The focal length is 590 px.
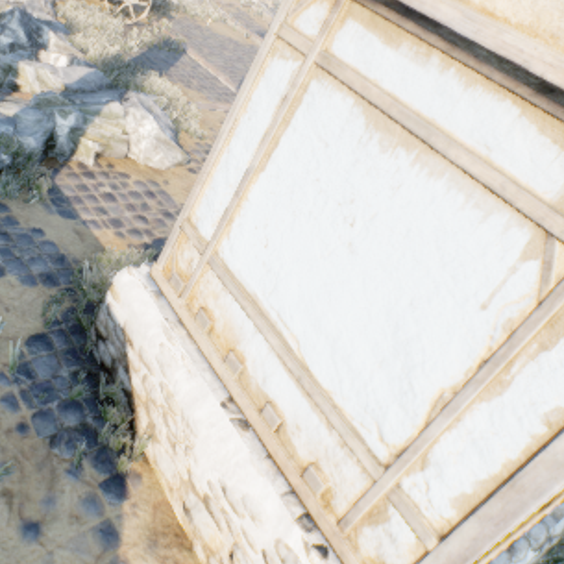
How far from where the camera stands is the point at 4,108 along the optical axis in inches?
298

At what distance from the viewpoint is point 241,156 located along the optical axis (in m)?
4.43

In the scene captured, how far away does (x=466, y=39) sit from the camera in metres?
2.97

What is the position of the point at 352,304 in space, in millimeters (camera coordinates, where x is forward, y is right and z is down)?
(3952, 401, 100)

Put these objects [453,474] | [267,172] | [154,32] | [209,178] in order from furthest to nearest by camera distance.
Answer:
1. [154,32]
2. [209,178]
3. [267,172]
4. [453,474]

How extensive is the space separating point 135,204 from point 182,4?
12.0 meters

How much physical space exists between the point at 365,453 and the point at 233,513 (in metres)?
1.13

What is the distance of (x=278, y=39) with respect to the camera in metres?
4.05

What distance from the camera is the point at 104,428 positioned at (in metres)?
5.00

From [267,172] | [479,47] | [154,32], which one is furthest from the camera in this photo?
[154,32]

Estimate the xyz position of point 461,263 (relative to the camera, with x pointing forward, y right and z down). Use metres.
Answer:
(3.45, 0.92, -0.14)

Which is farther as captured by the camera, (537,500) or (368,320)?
(368,320)

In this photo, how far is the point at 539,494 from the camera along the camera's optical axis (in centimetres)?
335

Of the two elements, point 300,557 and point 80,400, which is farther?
point 80,400

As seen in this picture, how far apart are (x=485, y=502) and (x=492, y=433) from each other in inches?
13.7

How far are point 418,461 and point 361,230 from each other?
1.33m

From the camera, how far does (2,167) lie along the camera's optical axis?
22.2ft

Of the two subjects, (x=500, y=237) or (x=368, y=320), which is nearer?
(x=500, y=237)

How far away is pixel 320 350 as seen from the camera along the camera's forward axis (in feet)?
13.7

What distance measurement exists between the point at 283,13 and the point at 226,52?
12.4m

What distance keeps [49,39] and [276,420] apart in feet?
30.2

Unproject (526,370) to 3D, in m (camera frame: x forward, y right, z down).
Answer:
(3.33, 1.15, 0.38)

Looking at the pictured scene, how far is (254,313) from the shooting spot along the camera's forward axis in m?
4.49
